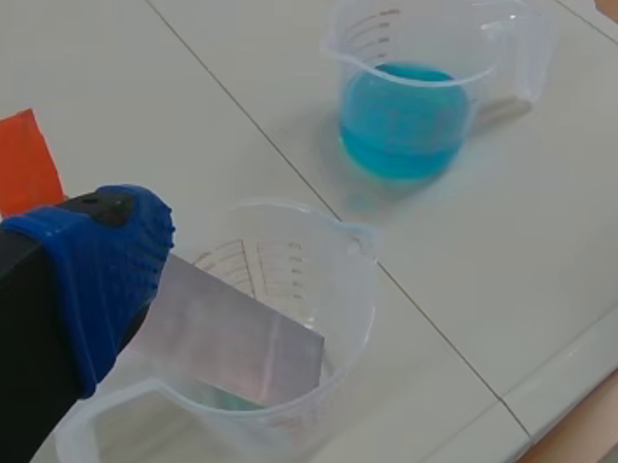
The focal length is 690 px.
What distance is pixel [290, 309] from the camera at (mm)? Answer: Pixel [290, 309] lies at roughly 355 millimeters from the camera.
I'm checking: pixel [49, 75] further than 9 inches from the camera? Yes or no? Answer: yes
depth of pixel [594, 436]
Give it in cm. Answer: The range from the camera to pixel [594, 436] is 53.5 centimeters.
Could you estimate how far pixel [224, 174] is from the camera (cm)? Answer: Pixel [224, 174] has a depth from the camera of 40.3 centimeters.
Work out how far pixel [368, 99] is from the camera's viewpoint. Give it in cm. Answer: The distance from the camera to pixel [368, 99] is 35.0 centimeters.
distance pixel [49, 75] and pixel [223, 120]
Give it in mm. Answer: The estimated distance from pixel [223, 120] to pixel [49, 75] is 123 millimeters.
